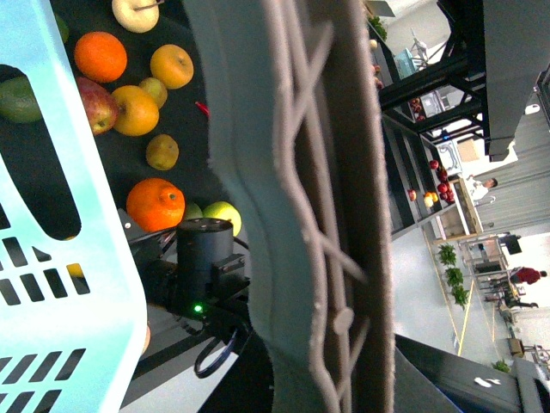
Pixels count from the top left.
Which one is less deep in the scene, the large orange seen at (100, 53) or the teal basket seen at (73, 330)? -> teal basket
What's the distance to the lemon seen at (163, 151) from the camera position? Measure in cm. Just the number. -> 59.0
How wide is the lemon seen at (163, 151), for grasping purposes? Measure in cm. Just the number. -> 5.3
